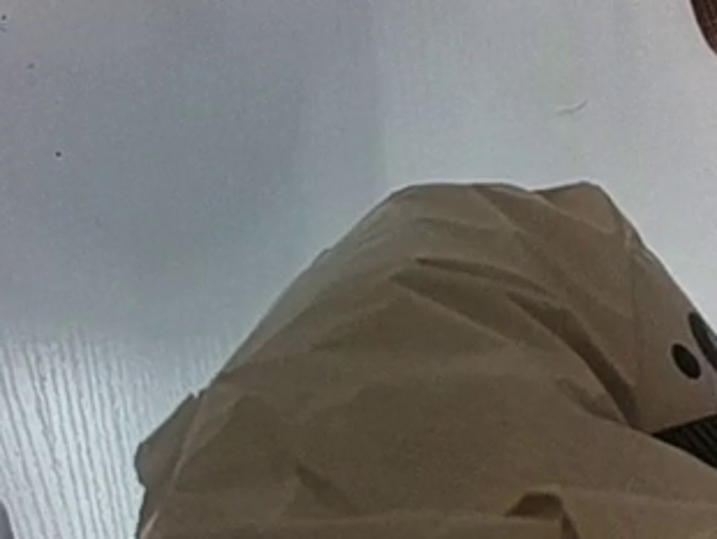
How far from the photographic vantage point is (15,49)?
0.199 meters

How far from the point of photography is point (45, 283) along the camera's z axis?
21.6 centimetres

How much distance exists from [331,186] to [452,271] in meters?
0.171

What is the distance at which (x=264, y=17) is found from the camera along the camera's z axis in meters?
0.238

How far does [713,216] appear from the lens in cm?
39.0

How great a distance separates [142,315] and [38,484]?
0.063m

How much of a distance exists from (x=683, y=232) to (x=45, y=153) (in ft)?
0.997

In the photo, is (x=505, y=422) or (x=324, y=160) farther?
(x=324, y=160)

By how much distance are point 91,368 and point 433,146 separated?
14.2cm

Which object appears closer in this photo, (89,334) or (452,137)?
(89,334)

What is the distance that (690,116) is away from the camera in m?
0.366

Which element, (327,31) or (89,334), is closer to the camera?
(89,334)

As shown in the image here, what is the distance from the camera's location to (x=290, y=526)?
0.063 metres

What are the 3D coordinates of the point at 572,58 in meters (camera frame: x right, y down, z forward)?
(0.089, -0.088, 0.313)

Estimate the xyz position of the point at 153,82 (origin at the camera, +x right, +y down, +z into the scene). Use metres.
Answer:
(-0.060, -0.056, 0.223)

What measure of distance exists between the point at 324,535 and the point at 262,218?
195mm

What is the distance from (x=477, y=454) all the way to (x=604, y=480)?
0.037ft

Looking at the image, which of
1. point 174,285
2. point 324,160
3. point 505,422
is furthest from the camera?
point 324,160

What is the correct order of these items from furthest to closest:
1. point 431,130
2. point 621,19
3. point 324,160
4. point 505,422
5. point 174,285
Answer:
point 621,19 > point 431,130 > point 324,160 > point 174,285 > point 505,422

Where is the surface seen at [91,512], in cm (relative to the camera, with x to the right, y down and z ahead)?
(-8.6, 7.8, 23.5)

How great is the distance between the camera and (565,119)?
1.037 ft

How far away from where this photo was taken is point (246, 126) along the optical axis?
242mm

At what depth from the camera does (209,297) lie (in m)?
0.245
